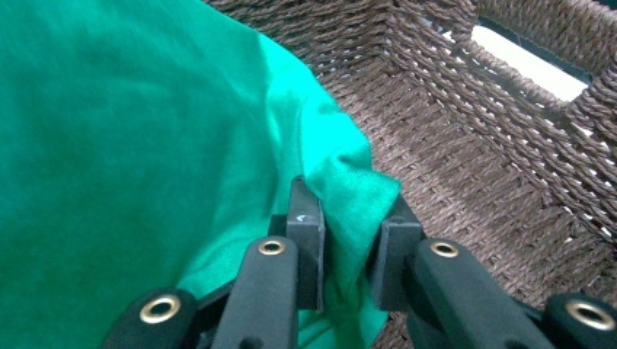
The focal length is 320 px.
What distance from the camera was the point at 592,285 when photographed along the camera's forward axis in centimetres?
19.3

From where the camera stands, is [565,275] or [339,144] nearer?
[339,144]

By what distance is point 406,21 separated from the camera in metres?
0.266

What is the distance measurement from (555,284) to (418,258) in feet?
0.610

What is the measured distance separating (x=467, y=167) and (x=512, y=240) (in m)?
0.062

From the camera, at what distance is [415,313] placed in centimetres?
7.0

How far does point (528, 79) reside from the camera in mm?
200

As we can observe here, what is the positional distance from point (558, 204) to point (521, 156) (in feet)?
0.135

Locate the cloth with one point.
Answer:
[131, 146]

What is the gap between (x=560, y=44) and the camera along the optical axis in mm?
174

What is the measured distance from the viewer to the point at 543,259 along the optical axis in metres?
0.203

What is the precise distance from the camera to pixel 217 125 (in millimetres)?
139

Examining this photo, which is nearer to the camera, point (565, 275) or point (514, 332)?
point (514, 332)

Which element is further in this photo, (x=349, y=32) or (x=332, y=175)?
(x=349, y=32)

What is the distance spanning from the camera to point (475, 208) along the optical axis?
0.226 m

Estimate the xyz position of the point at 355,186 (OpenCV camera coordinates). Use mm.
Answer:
(12, 3, 82)

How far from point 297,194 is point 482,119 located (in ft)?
0.704

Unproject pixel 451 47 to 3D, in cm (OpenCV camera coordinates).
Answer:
(11.0, -9.7, 24.0)
